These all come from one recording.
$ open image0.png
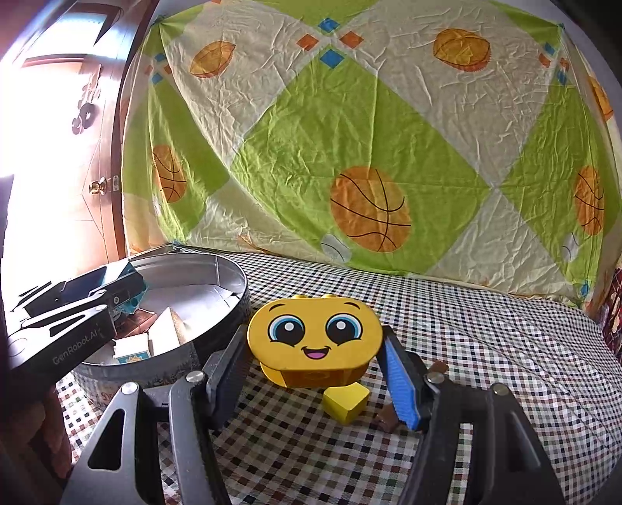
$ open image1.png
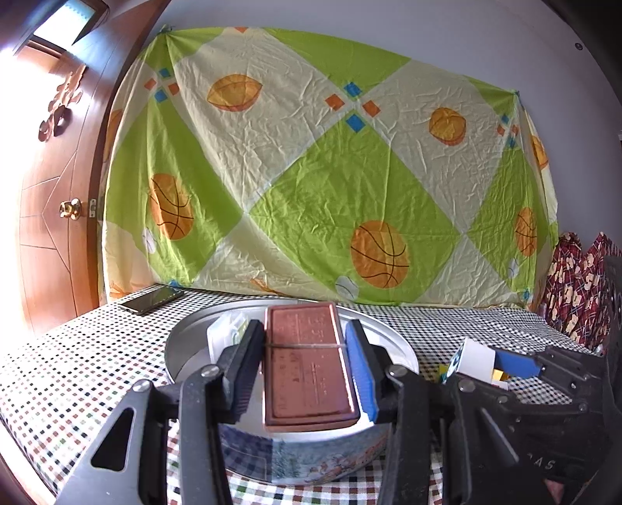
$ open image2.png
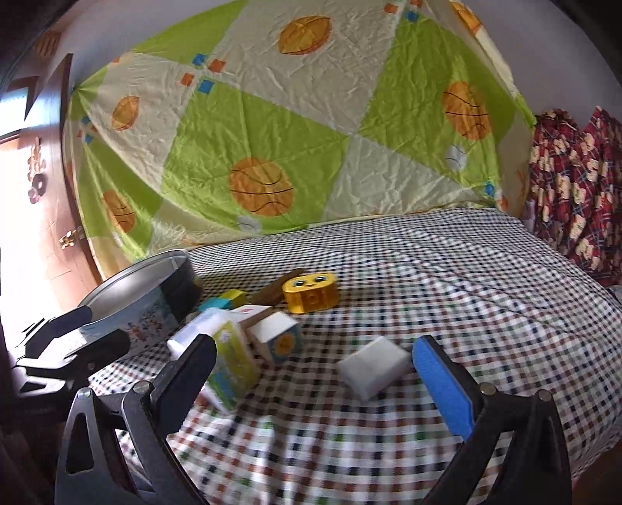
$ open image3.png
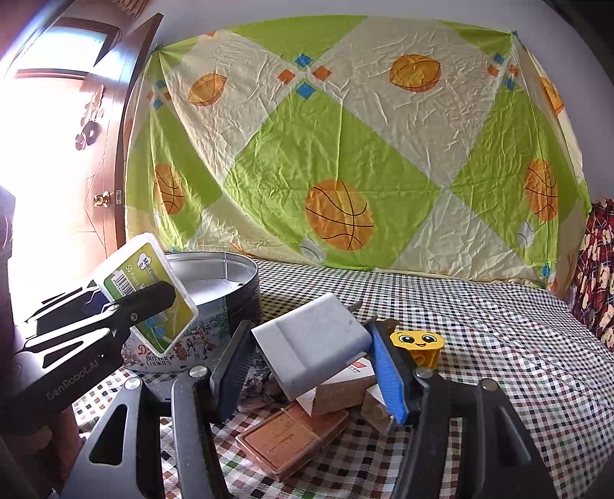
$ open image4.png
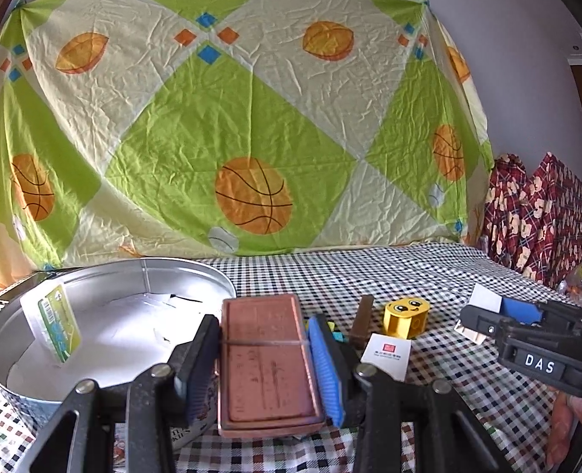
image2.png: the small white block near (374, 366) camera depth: 16 cm
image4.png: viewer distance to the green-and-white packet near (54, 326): 15 cm
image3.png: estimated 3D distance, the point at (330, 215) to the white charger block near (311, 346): 44 cm
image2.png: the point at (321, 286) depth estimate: 27 cm
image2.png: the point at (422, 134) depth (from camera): 45 cm
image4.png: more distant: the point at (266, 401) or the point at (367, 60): the point at (367, 60)
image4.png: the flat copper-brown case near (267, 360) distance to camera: 10 cm
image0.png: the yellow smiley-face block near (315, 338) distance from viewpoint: 10 cm
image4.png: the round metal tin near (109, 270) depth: 30 cm
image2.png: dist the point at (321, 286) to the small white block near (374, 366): 12 cm
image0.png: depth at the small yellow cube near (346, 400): 16 cm
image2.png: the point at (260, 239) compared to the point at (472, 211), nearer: the point at (472, 211)
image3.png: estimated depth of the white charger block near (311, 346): 10 cm
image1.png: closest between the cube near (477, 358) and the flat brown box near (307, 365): the flat brown box
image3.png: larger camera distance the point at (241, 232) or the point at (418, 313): the point at (241, 232)
